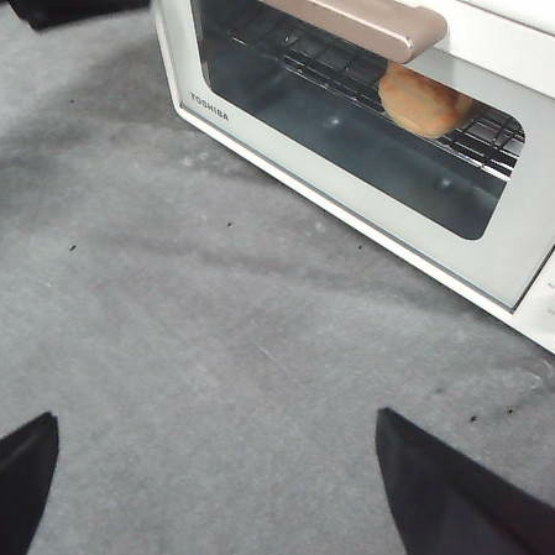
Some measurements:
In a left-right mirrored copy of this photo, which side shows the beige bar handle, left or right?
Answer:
Left.
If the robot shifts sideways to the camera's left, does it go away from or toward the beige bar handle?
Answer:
Away from.
